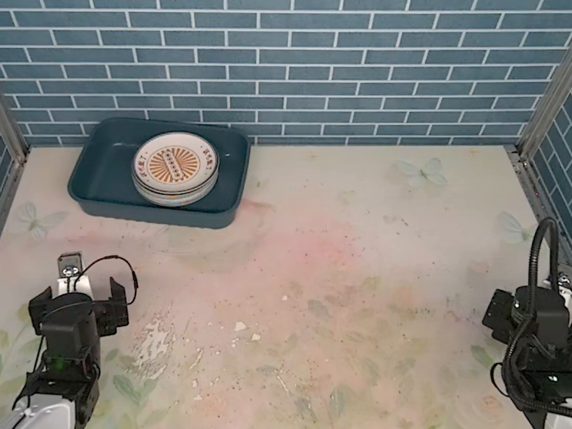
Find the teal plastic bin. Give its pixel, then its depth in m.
(103, 190), 1.163 m
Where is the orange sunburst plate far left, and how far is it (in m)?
(172, 168), 1.130 m
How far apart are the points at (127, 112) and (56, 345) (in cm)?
66.8
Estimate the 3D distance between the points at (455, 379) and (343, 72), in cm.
63.2
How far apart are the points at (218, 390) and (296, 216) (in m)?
0.40
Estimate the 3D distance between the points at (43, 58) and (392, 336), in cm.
88.0
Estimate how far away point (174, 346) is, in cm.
93.8
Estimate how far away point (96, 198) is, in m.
1.14
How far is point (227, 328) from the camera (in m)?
0.96
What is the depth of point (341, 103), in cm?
119.1
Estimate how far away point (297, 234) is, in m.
1.10
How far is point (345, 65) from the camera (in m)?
1.11
